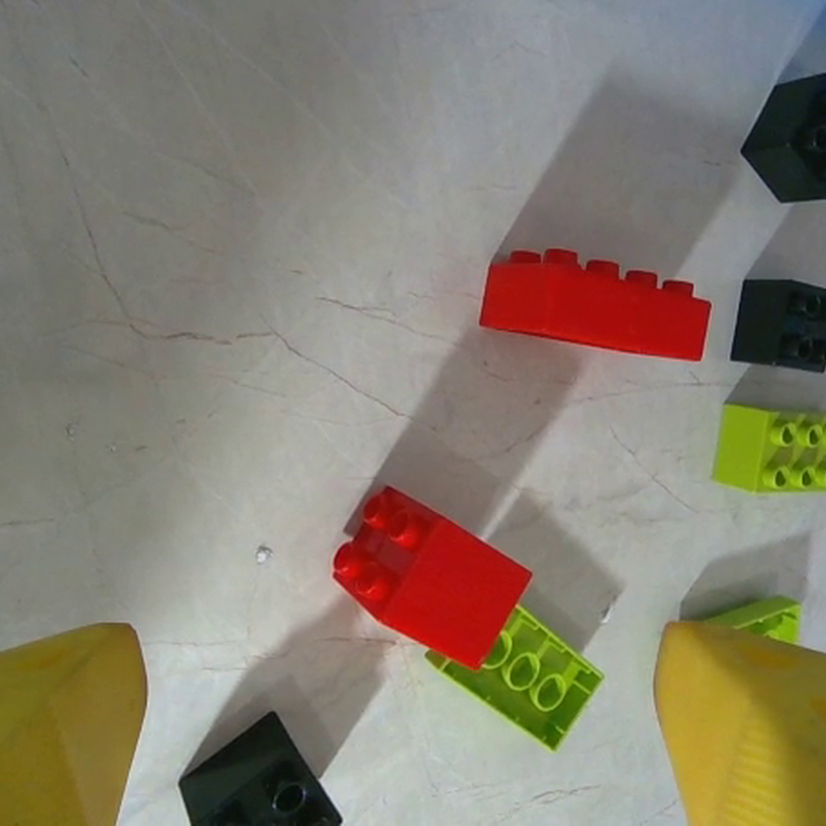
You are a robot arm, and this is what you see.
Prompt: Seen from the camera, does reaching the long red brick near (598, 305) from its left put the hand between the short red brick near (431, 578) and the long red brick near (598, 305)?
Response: Yes.

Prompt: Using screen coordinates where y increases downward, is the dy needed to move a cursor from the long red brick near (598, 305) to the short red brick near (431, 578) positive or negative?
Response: Positive.

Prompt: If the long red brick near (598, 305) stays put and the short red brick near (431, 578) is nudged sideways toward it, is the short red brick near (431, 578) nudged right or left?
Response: Right.

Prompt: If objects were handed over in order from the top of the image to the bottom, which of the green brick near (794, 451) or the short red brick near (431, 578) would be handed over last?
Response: The short red brick.

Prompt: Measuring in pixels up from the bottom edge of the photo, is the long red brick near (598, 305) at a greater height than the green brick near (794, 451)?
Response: Yes.

